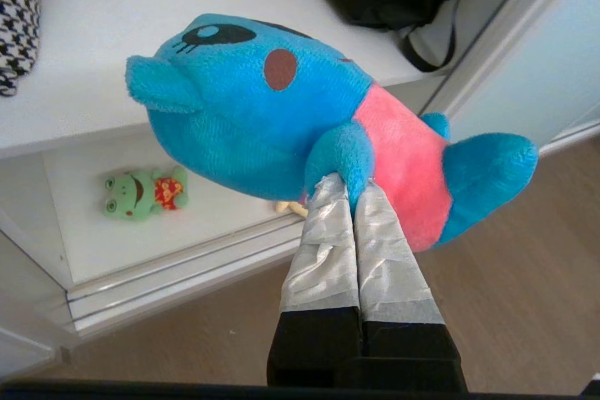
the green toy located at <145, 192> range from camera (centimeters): 83
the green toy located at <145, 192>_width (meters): 0.10
